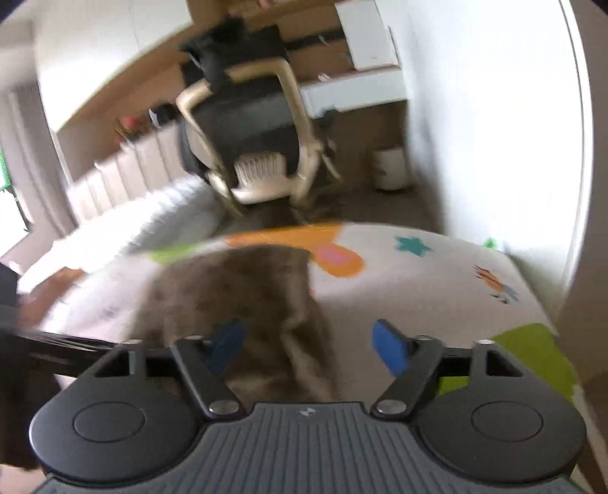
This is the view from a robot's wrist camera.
1. what depth is the small white bin @ 390,167 at
A. 110 inches B. 176 inches C. 68 inches
C
2. camera to the beige office chair @ 251,133 distance pls
A. 39 inches B. 23 inches
A
3. I'm trying to tell which is farther from the camera, the mat @ 417,289 or the spot at 114,150.
A. the spot at 114,150 B. the mat @ 417,289
A
4. What depth does the camera see the spot at 480,357 at? Roughly is fine.
3 inches
5. farther from camera: the spot at 262,15 or the spot at 284,153?
A. the spot at 262,15 B. the spot at 284,153
A
6. I'm trying to figure out how much farther back the spot at 328,97 is than the spot at 274,179. Any idea?
A. 17 inches B. 10 inches
B
